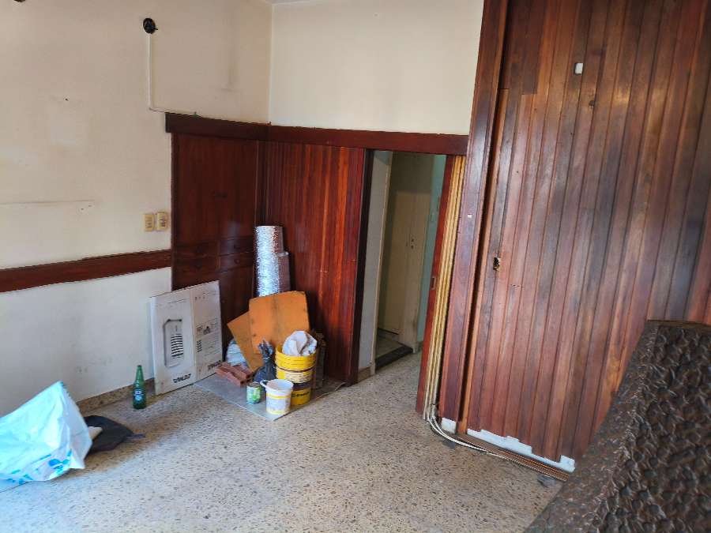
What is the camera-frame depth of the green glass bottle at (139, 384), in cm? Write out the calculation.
Edge pixels: (139, 364), (139, 409)
Real size parallel to the image plane ~ 30.8 cm
Size in pixels = 409 - 364 = 45 px
Focal length ~ 530 px
Distance from the camera = focal length * real size / size in pixels = 530 * 30.8 / 45 = 362.8 cm
